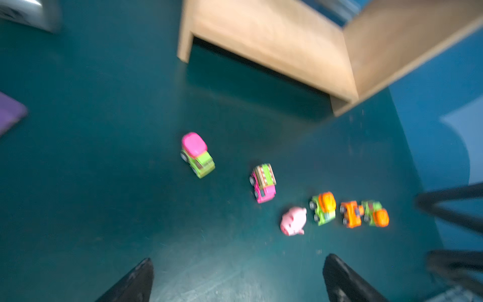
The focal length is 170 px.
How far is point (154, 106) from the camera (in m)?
0.25
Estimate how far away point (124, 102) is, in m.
0.23
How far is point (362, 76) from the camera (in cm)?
37.9
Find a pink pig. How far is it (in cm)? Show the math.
Position in the image: (294, 218)
Opposite edges: (281, 219), (305, 223)
Size in the image = √((305 − 281)² + (223 − 219)²) = 24 px
Actual size ≈ 3.9 cm
Depth = focal length × actual size ÷ size in the image = 170 × 3.9 ÷ 24 = 27.6 cm
